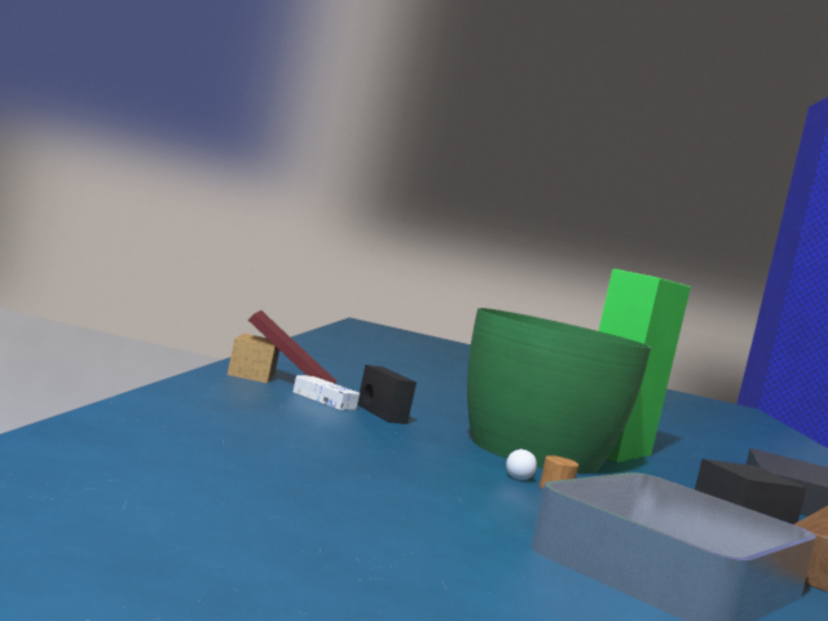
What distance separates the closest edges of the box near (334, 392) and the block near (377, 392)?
0.014 m.
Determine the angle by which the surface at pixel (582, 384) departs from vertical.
5 degrees.
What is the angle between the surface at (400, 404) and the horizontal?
90 degrees.
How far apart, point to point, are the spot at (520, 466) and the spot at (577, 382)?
0.100 m.
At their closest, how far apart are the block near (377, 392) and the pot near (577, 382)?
0.049 m.
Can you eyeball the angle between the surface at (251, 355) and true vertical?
0 degrees.
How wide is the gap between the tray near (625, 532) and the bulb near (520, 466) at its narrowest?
0.095 m.
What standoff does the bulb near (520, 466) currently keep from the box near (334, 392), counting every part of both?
0.198 m.
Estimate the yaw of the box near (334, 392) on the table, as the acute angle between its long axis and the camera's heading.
53 degrees.
